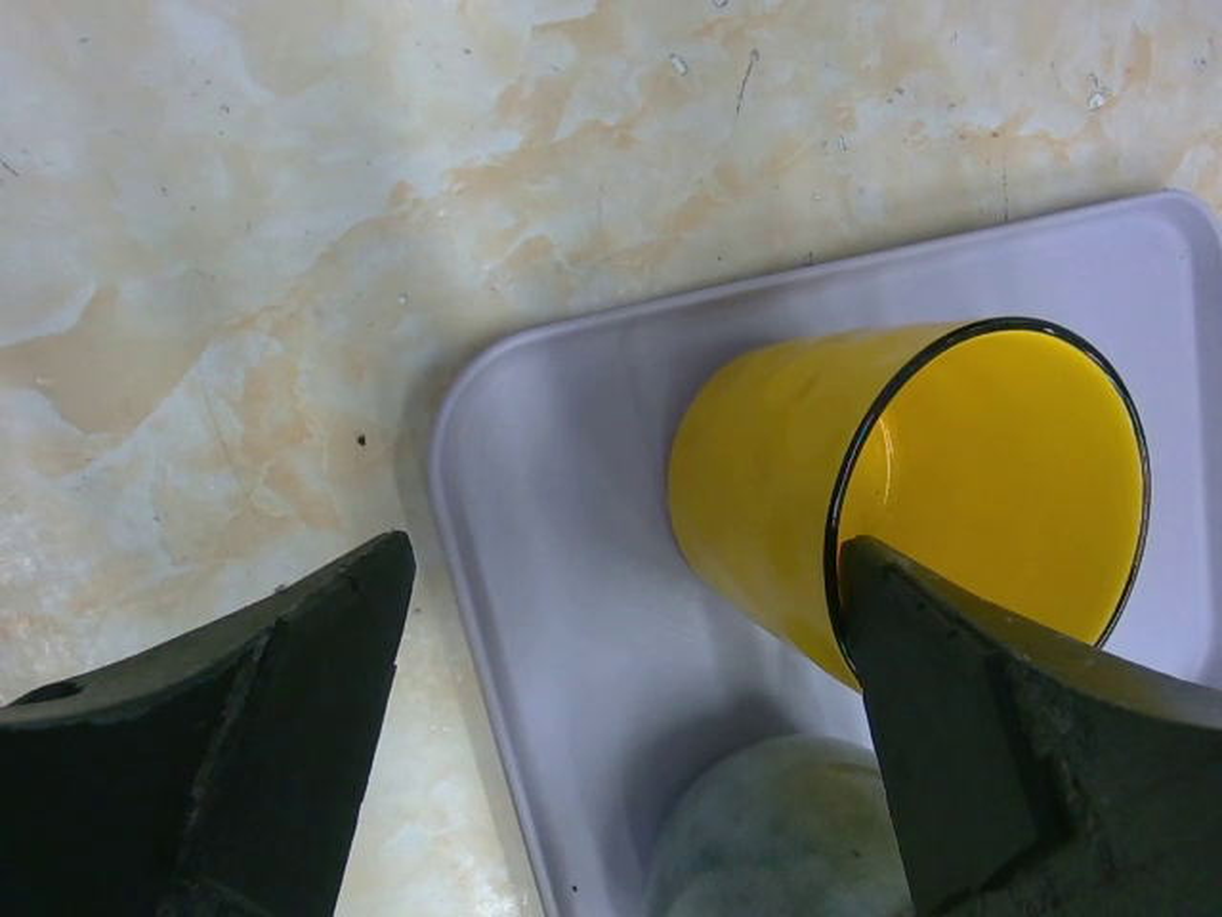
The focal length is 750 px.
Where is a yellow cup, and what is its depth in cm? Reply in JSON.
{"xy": [978, 444], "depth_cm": 19.9}
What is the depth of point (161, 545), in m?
0.175
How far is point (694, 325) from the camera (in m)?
0.215
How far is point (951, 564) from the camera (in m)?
0.208
